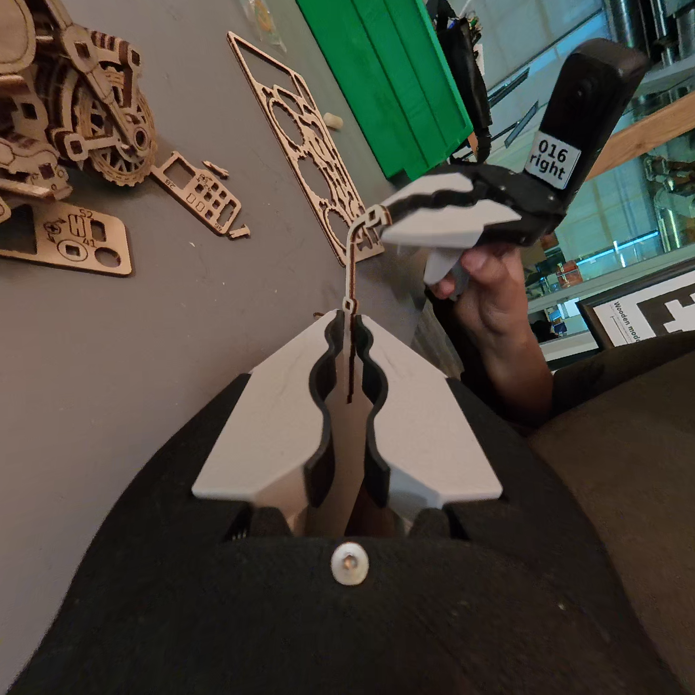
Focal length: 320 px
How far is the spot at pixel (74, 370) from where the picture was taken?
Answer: 3.7 inches
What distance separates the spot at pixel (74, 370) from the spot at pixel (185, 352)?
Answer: 1.3 inches
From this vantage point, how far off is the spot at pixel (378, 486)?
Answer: 3.0 inches
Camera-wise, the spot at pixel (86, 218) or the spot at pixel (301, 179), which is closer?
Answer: the spot at pixel (86, 218)
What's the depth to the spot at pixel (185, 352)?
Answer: 4.8 inches
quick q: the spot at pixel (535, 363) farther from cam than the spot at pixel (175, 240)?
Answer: yes
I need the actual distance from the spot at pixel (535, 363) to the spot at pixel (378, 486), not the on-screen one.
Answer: 13.2 inches
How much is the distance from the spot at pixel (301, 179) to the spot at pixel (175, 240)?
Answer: 4.8 inches
